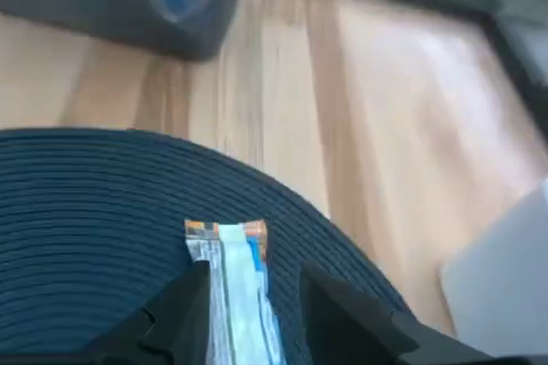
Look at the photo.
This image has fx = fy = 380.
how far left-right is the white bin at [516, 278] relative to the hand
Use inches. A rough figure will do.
5 to the right
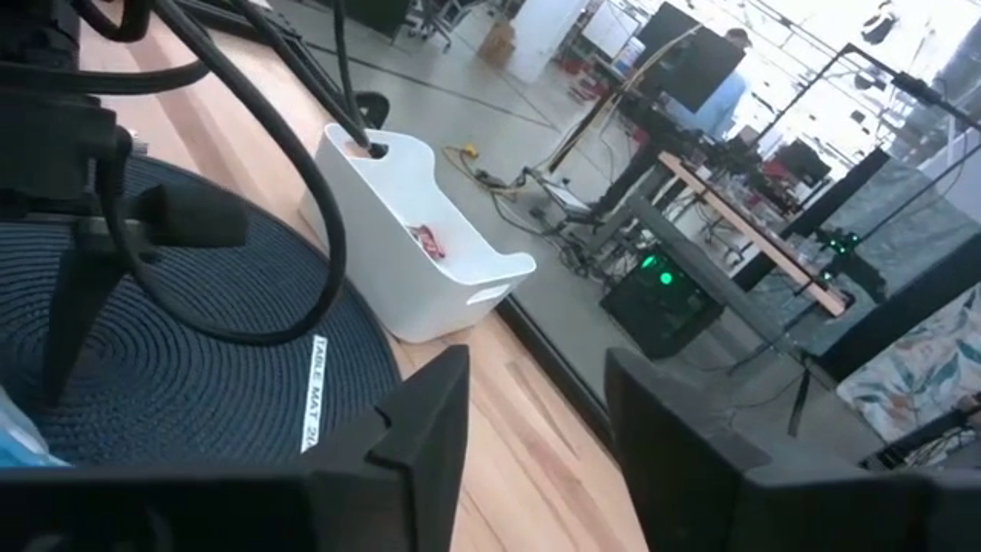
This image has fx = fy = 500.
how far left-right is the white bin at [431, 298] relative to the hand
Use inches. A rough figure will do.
2 to the left
